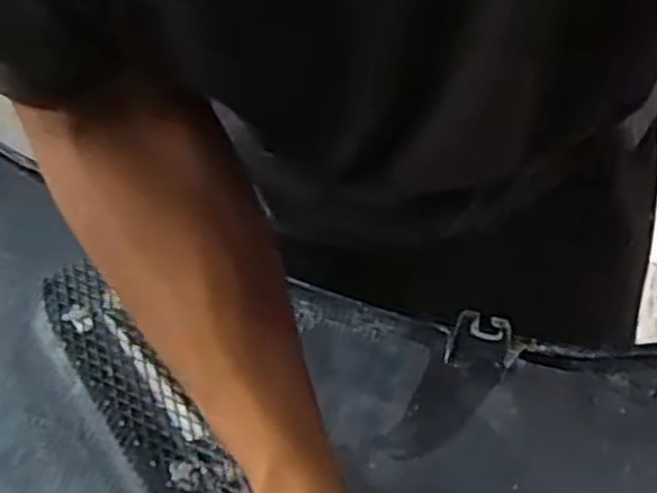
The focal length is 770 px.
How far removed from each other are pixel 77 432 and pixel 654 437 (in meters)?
0.36

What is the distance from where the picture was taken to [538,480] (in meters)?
0.48

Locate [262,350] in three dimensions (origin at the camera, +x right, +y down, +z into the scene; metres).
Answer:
(-0.031, 0.048, 0.356)

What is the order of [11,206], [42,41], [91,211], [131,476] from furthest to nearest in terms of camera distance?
1. [11,206]
2. [131,476]
3. [91,211]
4. [42,41]

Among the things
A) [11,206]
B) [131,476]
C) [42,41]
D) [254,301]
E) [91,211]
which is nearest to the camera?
[42,41]

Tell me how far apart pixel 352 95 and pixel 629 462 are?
298 millimetres

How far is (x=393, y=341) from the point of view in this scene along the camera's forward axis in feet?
1.76

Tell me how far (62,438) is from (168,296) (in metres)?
0.20

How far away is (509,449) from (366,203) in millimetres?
188

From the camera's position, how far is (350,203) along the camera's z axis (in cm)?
44.9

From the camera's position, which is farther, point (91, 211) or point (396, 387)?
point (396, 387)

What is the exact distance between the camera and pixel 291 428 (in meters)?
0.35

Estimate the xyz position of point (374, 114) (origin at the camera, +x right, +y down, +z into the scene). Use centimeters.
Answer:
(2.0, -5.9, 34.3)

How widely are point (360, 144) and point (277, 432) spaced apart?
14.0 centimetres

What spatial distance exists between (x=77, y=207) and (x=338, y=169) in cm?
12.8

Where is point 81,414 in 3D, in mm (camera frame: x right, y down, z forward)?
(-157, 107, 490)

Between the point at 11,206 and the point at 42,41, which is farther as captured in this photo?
the point at 11,206

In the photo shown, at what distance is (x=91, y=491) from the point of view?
0.47 meters

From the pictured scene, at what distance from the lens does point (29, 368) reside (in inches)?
19.80

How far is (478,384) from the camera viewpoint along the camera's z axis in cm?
51.2

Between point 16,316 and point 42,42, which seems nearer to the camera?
point 42,42

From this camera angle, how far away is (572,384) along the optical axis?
50.8 centimetres

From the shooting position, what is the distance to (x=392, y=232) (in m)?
0.53
